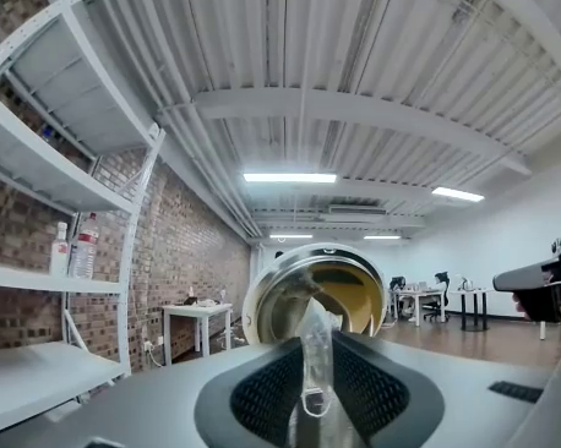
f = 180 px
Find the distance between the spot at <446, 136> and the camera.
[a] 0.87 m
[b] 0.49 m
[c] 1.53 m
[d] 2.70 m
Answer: [c] 1.53 m
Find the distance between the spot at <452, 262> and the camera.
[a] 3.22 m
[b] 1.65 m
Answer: [a] 3.22 m
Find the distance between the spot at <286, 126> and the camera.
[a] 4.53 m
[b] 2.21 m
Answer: [b] 2.21 m
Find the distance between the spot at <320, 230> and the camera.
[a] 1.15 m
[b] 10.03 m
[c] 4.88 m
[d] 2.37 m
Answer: [c] 4.88 m
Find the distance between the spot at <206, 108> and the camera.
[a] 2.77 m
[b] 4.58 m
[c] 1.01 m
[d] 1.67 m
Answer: [d] 1.67 m
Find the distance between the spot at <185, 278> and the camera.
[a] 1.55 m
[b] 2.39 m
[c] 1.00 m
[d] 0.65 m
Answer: [b] 2.39 m
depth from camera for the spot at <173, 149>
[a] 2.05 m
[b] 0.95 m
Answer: [a] 2.05 m
